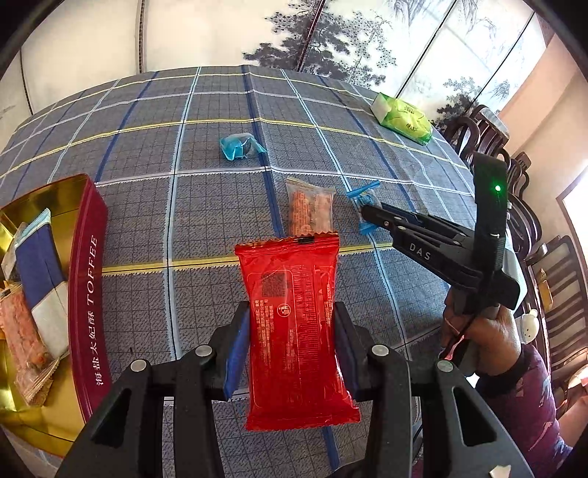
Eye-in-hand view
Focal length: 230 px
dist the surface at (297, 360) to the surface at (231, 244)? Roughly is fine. 13 centimetres.
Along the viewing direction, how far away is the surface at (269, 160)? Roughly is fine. 25 centimetres.
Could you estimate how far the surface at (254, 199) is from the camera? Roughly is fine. 23 centimetres.
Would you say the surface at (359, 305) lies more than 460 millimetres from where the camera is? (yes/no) No.
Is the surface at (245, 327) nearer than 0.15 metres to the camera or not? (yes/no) Yes.
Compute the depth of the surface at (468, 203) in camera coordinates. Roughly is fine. 38 centimetres.
